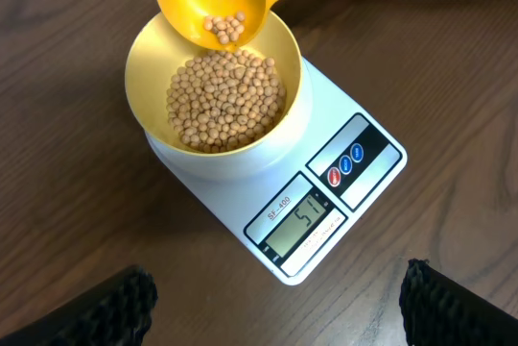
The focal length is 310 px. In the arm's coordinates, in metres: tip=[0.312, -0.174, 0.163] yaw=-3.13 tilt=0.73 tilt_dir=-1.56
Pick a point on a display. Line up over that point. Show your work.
Display: at (301, 223)
Spot straight below the gripper: (277, 269)
Offset right in the picture ≈ 0.019 m
Offset up in the picture ≈ 0.035 m
Picture right, in the arm's axes = (cos(yaw), sin(yaw)) = (cos(-3.13), sin(-3.13)) = (-1.000, -0.012)
Picture up, in the arm's axes = (-sin(yaw), cos(yaw)) = (0.012, -1.000)
Move = offset right × picture right + offset up × picture up = 0.019 × (-1.000, -0.012) + 0.035 × (0.012, -1.000) = (-0.019, -0.035) m
Goal = tip + move = (0.312, -0.174) + (-0.019, -0.035) = (0.293, -0.209) m
Length of the move = √((-0.019)² + (-0.035)²) = 0.040 m
Already lined up (within 0.02 m)? 0.040 ≥ 0.02, so no
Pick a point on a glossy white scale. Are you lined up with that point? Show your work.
Glossy white scale: at (330, 106)
Spot straight below the gripper: (277, 269)
Offset right in the picture ≈ 0.045 m
Offset up in the picture ≈ 0.135 m
Picture right, in the arm's axes = (cos(yaw), sin(yaw)) = (cos(-3.13), sin(-3.13)) = (-1.000, -0.012)
Picture up, in the arm's axes = (-sin(yaw), cos(yaw)) = (0.012, -1.000)
Move = offset right × picture right + offset up × picture up = 0.045 × (-1.000, -0.012) + 0.135 × (0.012, -1.000) = (-0.043, -0.136) m
Goal = tip + move = (0.312, -0.174) + (-0.043, -0.136) = (0.269, -0.310) m
Length of the move = √((-0.043)² + (-0.136)²) = 0.143 m
Lined up (within 0.02 m)? 0.143 ≥ 0.02, so no
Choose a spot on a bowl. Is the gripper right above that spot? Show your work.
Bowl: at (153, 58)
Spot straight below the gripper: (277, 269)
Offset right in the picture ≈ -0.092 m
Offset up in the picture ≈ 0.147 m
Picture right, in the arm's axes = (cos(yaw), sin(yaw)) = (cos(-3.13), sin(-3.13)) = (-1.000, -0.012)
Picture up, in the arm's axes = (-sin(yaw), cos(yaw)) = (0.012, -1.000)
Move = offset right × picture right + offset up × picture up = -0.092 × (-1.000, -0.012) + 0.147 × (0.012, -1.000) = (0.094, -0.146) m
Goal = tip + move = (0.312, -0.174) + (0.094, -0.146) = (0.406, -0.320) m
Length of the move = √(0.094² + (-0.146)²) = 0.174 m
Lined up (within 0.02 m)? 0.174 ≥ 0.02, so no
